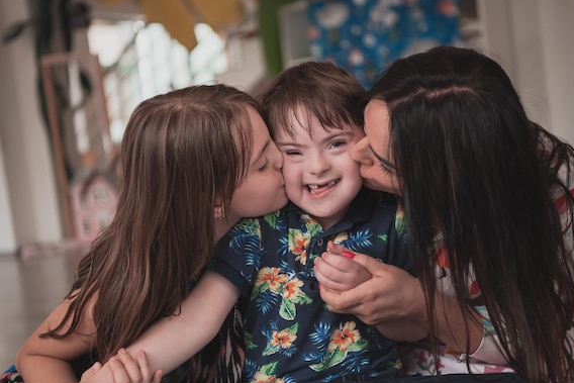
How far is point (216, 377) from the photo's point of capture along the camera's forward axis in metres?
1.20

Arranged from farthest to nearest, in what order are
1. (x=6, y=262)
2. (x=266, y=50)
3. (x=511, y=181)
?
(x=6, y=262)
(x=266, y=50)
(x=511, y=181)

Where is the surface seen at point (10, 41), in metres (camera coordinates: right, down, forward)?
(-2.34, -1.27, 6.39)

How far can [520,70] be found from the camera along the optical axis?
4472 millimetres

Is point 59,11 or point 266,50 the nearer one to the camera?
point 266,50

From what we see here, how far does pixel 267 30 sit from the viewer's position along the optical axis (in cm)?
183

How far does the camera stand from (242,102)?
114 cm

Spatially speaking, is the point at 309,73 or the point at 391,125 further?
the point at 309,73

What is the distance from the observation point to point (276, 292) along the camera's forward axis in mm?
1168

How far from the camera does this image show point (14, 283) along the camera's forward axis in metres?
4.55

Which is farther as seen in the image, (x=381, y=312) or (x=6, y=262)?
(x=6, y=262)

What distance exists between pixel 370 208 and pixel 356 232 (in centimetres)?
5

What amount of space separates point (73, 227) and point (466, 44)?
3.78m

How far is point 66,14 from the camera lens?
6472 millimetres

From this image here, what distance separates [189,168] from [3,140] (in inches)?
230

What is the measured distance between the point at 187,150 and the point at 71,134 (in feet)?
19.2

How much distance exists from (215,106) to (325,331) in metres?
0.38

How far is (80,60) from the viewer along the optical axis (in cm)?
651

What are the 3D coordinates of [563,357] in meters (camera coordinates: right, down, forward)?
(0.39, 0.24, 1.08)

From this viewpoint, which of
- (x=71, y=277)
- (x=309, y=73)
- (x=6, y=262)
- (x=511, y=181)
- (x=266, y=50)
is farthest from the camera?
(x=6, y=262)

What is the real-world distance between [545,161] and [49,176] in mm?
5937

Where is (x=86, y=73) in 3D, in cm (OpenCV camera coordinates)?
(-174, -103, 655)

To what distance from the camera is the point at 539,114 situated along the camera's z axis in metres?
4.19
